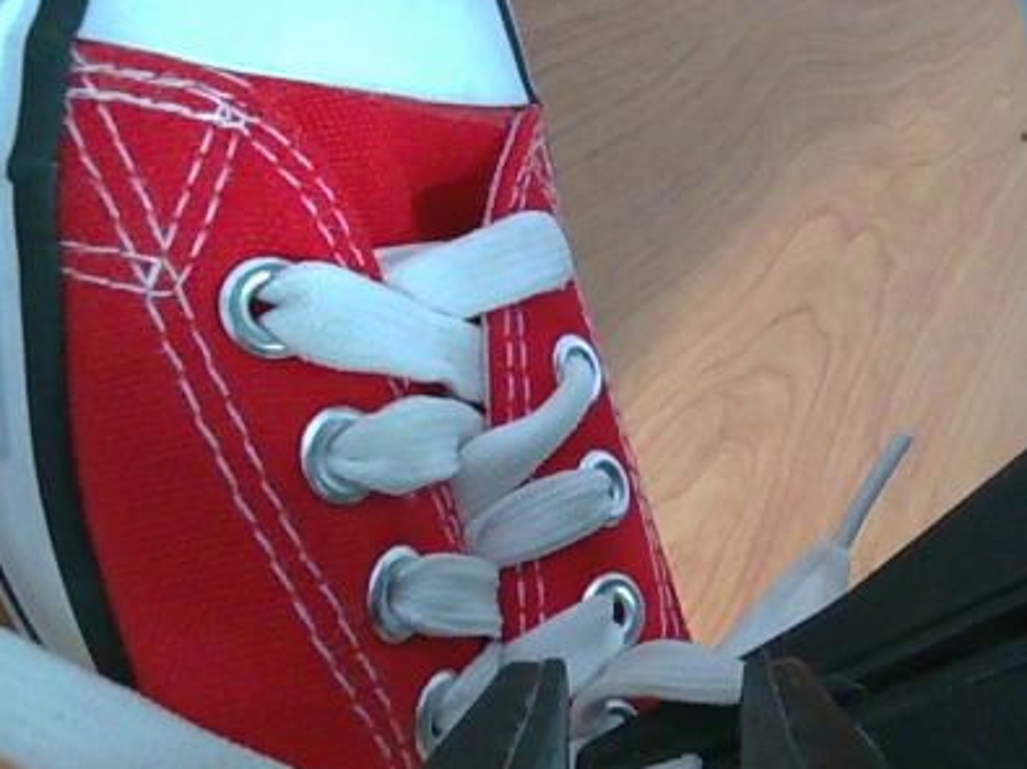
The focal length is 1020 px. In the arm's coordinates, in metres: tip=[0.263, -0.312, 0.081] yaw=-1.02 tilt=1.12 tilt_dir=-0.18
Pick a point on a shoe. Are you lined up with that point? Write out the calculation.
Shoe: pixel (248, 346)
Where the gripper would land if lowered straight down: (231, 707)
Offset right in the image ≈ -0.031 m
Offset up in the image ≈ 0.034 m
Image right, in the arm's axes = (cos(yaw), sin(yaw)) = (cos(-1.02), sin(-1.02)) = (0.523, -0.852)
Image up, in the arm's axes = (-sin(yaw), cos(yaw)) = (0.852, 0.523)
Move = offset right · image right + offset up · image up = -0.031 · (0.523, -0.852) + 0.034 · (0.852, 0.523) = (0.013, 0.044) m
Target = tip + move = (0.263, -0.312) + (0.013, 0.044) = (0.276, -0.268) m
Distance to move = √(0.013² + 0.044²) = 0.046 m
Lined up (within 0.02 m)? 0.046 ≥ 0.02, so no
